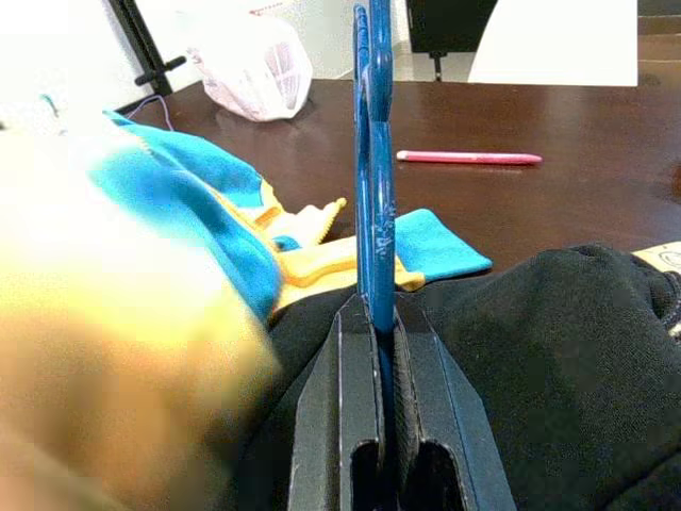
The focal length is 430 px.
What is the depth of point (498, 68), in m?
0.918
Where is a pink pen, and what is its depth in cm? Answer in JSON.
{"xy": [433, 157], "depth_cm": 43.6}
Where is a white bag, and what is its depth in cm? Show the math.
Pixel: (251, 61)
Endpoints: (187, 50), (309, 80)
Size in the image = √((309 - 187)² + (80 - 50)²) = 126 px
Physical size ≈ 18.2 cm
Distance from the camera = focal length · physical size / size in the image = 430 · 18.2 / 126 = 62.1 cm
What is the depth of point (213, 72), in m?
0.601
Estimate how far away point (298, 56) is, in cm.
59.7
